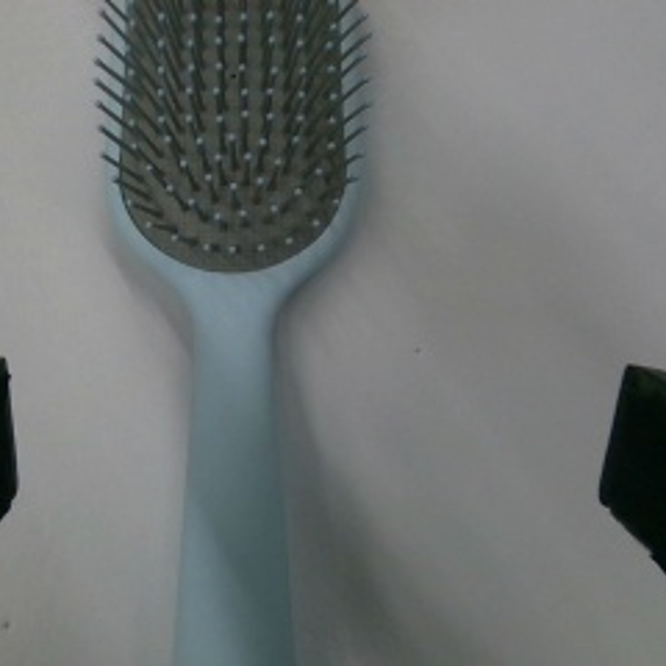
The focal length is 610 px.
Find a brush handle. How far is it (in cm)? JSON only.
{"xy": [231, 578], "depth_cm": 14.4}
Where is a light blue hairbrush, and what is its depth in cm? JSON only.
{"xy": [231, 81], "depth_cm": 16.4}
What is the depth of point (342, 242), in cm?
17.8
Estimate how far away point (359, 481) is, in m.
0.164
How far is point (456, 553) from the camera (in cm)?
15.9
